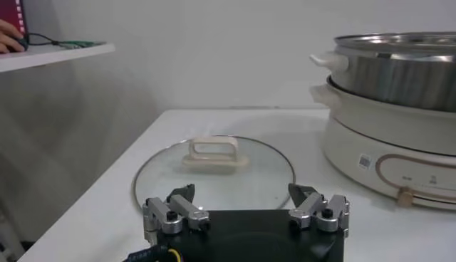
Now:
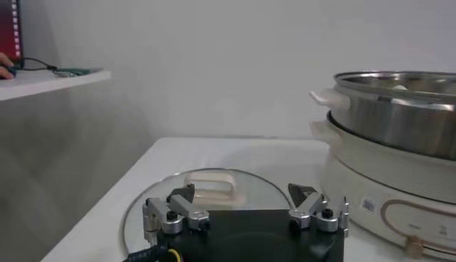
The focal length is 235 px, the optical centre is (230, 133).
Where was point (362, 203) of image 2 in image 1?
[359, 160]
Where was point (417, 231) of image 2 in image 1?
[409, 182]
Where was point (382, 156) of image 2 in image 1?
[379, 113]
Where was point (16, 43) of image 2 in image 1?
[20, 19]
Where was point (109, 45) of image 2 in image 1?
[110, 17]
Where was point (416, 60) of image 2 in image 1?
[423, 24]
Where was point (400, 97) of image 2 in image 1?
[400, 52]
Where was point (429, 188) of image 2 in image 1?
[422, 141]
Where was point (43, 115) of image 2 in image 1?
[50, 91]
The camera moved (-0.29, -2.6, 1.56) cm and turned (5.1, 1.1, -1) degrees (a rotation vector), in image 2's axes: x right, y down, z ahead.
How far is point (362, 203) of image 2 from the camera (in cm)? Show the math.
Match in image 1: (359, 160)
Lens distortion: small
Corrected for the turn = (359, 160) rotated by (-5.1, -1.1, 1) degrees = (354, 183)
Shift in y = 183 - 203 = -20 px
Pixels from centre = 183 - 133 = 50 px
Depth = (focal length · move down - pixels from centre · move ahead) / shift = (235 · (-2.6) - 50 · 1.56) / (-20) = (-611 - 78) / (-20) = -689 / (-20) = 34.5 cm
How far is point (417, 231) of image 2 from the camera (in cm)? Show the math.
Match in image 1: (409, 182)
Lens distortion: small
Corrected for the turn = (409, 182) rotated by (-5.1, -1.1, 1) degrees = (405, 207)
Shift in y = 207 - 231 = -24 px
Pixels from centre = 207 - 133 = 74 px
Depth = (focal length · move down - pixels from centre · move ahead) / shift = (235 · (-2.6) - 74 · 1.56) / (-24) = (-611 - 115.44) / (-24) = -726.44 / (-24) = 30.3 cm
